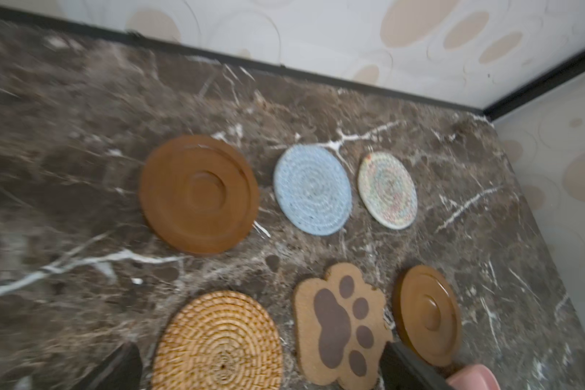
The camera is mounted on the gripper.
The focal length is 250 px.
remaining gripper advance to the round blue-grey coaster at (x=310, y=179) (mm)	215
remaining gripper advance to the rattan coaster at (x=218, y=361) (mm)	66
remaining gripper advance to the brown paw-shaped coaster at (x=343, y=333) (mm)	111
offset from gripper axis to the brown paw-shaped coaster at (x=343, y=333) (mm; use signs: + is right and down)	[85, 121]
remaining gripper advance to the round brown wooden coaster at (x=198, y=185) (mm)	160
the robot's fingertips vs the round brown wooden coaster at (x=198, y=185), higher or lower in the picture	lower
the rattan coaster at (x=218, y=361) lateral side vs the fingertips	left
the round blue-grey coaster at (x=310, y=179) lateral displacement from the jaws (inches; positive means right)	2
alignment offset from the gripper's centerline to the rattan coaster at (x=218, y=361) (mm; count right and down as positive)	[-34, 95]
